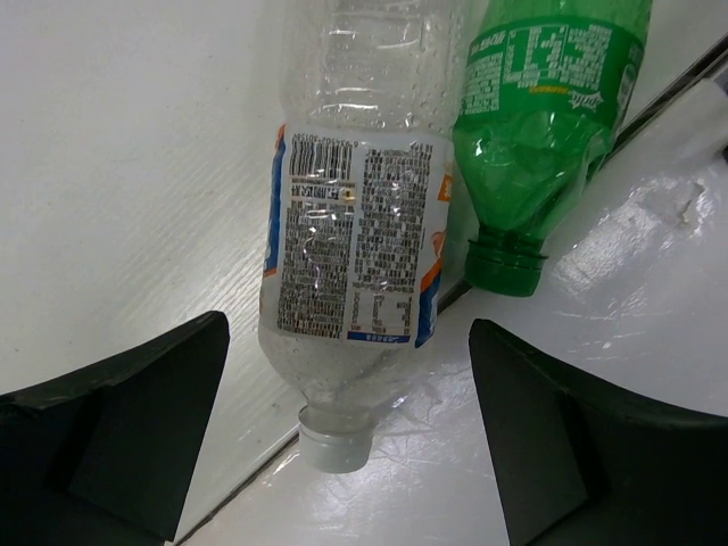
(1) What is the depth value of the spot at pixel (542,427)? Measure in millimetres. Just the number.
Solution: 89
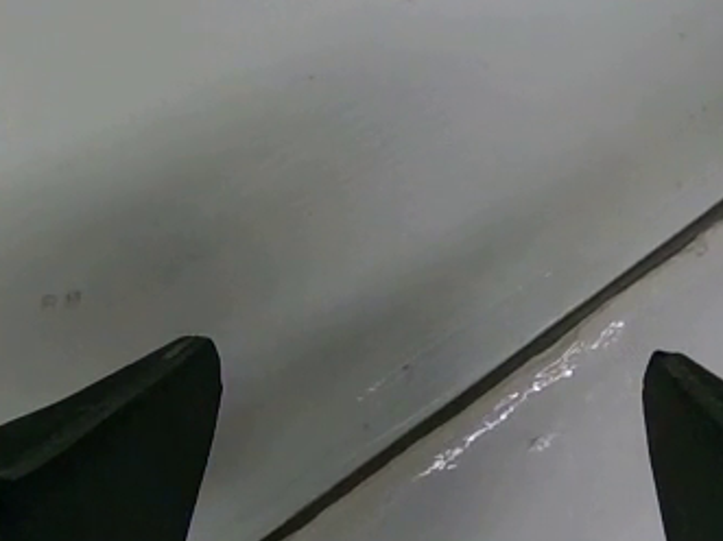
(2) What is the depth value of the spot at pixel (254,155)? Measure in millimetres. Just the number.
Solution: 229
